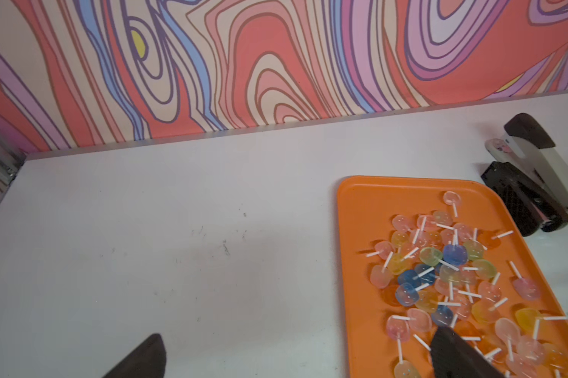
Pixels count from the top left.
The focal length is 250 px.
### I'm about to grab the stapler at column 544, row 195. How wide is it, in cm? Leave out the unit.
9.3

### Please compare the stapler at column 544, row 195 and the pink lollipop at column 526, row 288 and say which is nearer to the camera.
pink lollipop

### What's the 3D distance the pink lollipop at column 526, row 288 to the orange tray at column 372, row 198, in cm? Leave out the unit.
18.9

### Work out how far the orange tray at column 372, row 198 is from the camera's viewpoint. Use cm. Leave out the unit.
35.5

